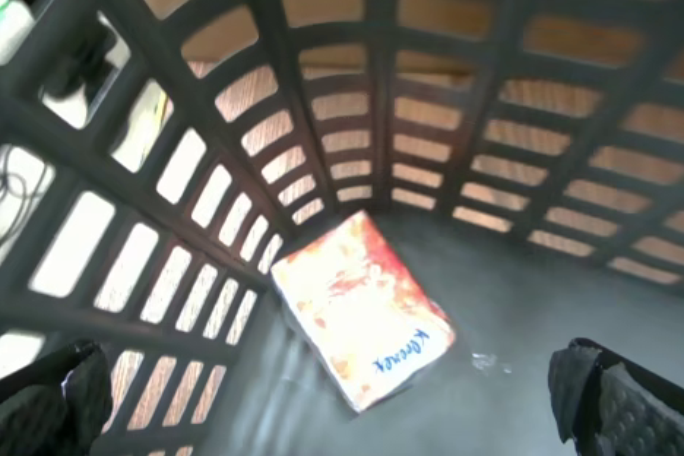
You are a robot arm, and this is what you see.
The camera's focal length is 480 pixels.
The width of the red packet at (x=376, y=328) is 5.3 centimeters.
